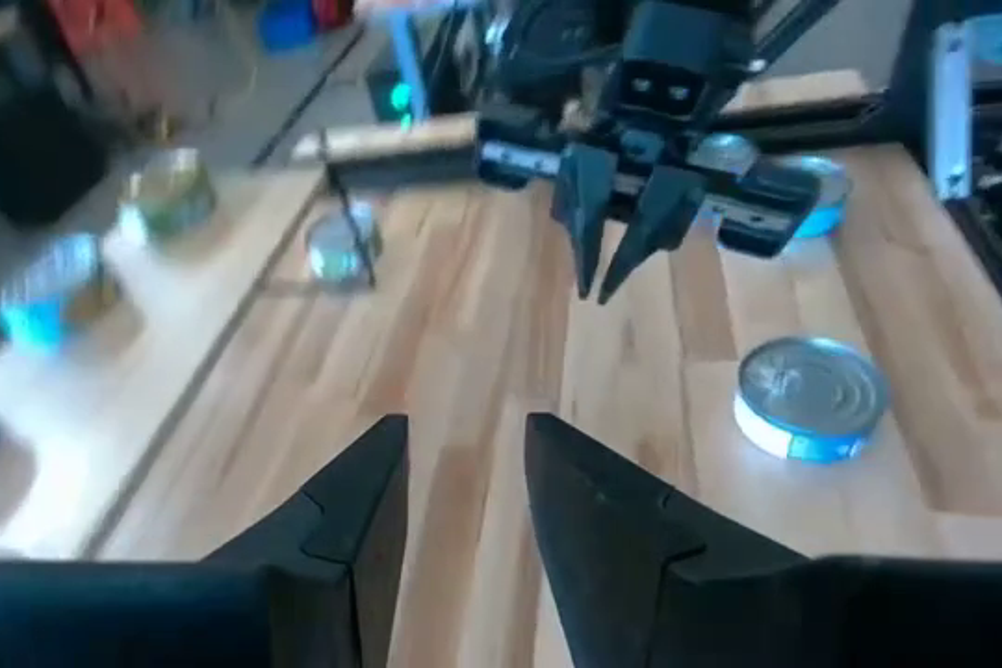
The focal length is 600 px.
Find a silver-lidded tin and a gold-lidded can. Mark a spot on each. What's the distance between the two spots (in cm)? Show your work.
Silver-lidded tin: pixel (813, 392), depth ≈ 39.3 cm
Gold-lidded can: pixel (169, 197), depth ≈ 50.3 cm
Offset across the image ≈ 49.4 cm
Depth offset = 50.3 − 39.3 = 11.0 cm
Total distance = √(offset across the image² + depth offset²) = √(49.4² + 11.0²) = 50.6 cm
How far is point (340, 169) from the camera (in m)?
0.825
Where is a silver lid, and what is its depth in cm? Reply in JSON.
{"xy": [64, 269], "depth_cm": 45.0}
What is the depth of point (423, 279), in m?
0.633
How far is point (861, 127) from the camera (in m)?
0.610
